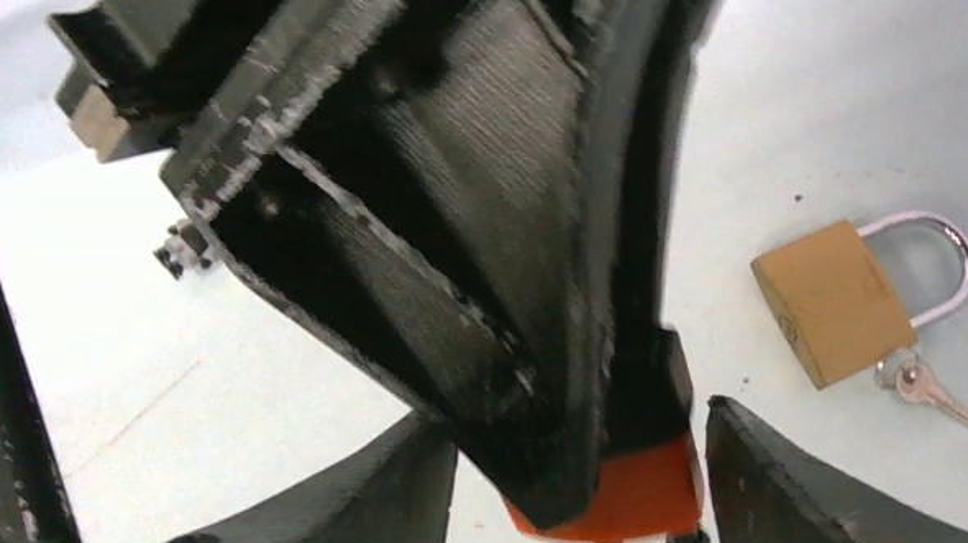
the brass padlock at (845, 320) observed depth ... 31.5 cm
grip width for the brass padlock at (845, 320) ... 6.3 cm
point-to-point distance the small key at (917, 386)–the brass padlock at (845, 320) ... 4.7 cm
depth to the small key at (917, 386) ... 32.2 cm
